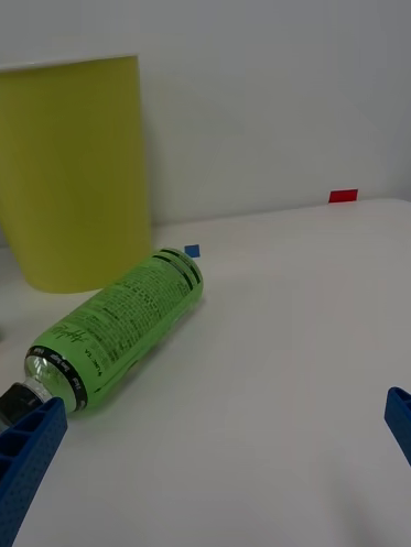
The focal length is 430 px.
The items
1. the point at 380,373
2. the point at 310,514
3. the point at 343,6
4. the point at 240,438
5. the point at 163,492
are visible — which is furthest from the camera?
the point at 343,6

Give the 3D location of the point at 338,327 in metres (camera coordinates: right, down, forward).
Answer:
(0.118, 0.048, 0.378)

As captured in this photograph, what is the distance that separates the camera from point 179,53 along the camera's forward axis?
0.544 metres

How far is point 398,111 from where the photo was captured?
0.599 meters

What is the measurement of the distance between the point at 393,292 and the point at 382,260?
7.1 cm

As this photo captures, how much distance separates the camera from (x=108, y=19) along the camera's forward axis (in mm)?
521

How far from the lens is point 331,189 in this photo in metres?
0.651

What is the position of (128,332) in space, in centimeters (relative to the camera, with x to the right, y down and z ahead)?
(-5.6, 4.4, 32.1)

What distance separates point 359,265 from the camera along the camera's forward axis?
0.473 metres

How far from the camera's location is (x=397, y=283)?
17.01 inches

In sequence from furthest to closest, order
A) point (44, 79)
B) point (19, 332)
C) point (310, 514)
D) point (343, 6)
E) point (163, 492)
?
point (343, 6)
point (19, 332)
point (44, 79)
point (163, 492)
point (310, 514)

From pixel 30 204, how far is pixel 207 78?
28.5 cm

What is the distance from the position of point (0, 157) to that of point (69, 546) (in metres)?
0.331

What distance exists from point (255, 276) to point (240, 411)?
198 millimetres

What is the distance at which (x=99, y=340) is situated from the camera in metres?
0.303

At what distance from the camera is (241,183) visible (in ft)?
2.081

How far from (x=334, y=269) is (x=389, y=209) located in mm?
205

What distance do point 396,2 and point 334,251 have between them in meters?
0.326

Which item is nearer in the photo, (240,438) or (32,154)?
(240,438)

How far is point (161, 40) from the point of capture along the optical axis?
53.5cm

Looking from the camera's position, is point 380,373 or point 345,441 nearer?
point 345,441

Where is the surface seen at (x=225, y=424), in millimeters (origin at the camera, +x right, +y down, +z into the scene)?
(14, 104, 294)

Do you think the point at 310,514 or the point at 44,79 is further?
the point at 44,79
